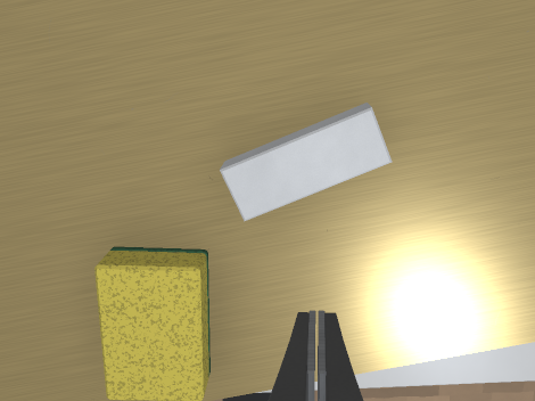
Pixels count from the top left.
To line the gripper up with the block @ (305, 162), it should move 0.3 inches left and 0.2 inches up.
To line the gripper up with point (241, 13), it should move 1.9 inches left and 3.8 inches up.
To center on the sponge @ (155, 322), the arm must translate left.
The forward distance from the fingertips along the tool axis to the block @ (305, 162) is 7.7 inches.
